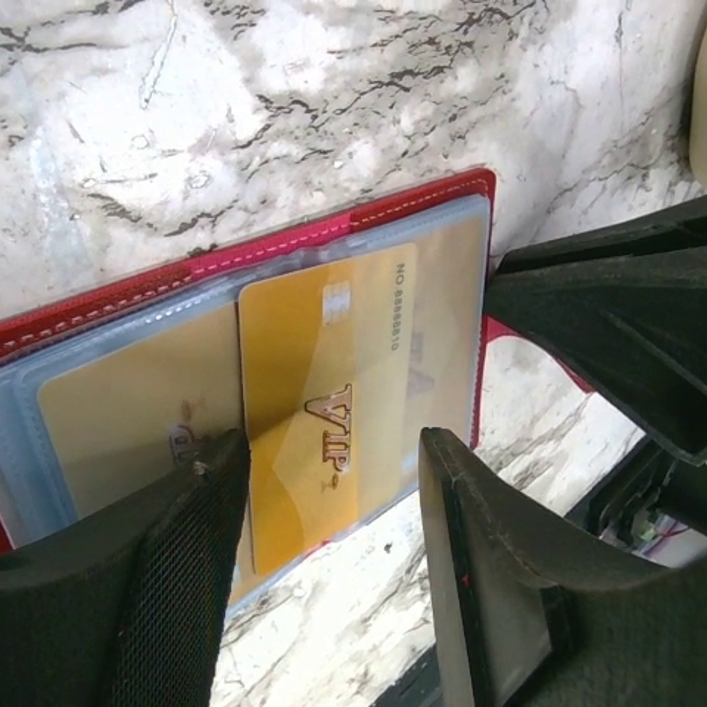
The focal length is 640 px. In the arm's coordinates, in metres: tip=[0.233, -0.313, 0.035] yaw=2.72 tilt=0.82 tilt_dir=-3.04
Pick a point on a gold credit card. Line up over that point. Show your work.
Gold credit card: pixel (324, 315)
Where the gripper would land: (289, 412)
Gap right in the picture ≈ 0.012 m
Gap up in the picture ≈ 0.022 m
Picture right, in the arm's axes = (cos(yaw), sin(yaw)) = (cos(2.72), sin(2.72)) = (-0.912, 0.409)
Picture up, in the arm's axes = (-sin(yaw), cos(yaw)) = (-0.409, -0.912)
Move = gap right · picture right + gap up · picture up = 0.012 · (-0.912, 0.409) + 0.022 · (-0.409, -0.912) = (-0.020, -0.015) m
New position = tip + move = (0.233, -0.313) + (-0.020, -0.015) = (0.213, -0.328) m
Length of the move = √((-0.020)² + (-0.015)²) = 0.025 m
Lined up before moving (within 0.02 m)? 0.025 ≥ 0.02, so no
